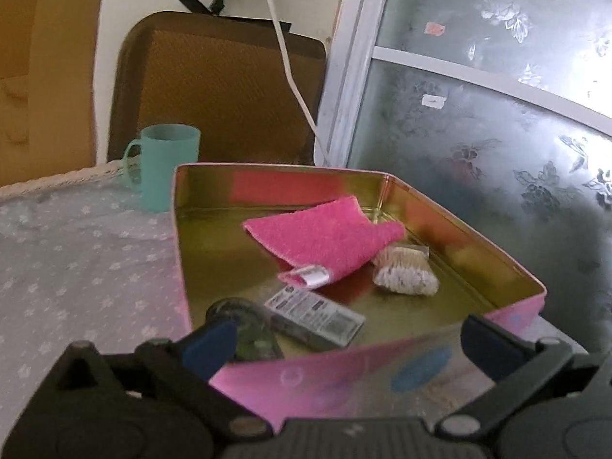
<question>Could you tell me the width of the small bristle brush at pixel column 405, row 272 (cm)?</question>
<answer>6.2 cm</answer>
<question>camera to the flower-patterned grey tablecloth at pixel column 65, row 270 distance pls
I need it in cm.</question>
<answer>26.0 cm or so.</answer>
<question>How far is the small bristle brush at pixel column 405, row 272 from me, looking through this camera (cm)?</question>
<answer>Estimated at 35.6 cm.</answer>
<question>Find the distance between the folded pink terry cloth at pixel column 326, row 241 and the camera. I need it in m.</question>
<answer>Estimated at 0.403 m.</answer>
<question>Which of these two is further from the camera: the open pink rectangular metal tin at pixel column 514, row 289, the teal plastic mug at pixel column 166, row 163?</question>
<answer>The farther one is the teal plastic mug.</answer>
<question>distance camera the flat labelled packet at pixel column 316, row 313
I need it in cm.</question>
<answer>Approximately 28.1 cm.</answer>
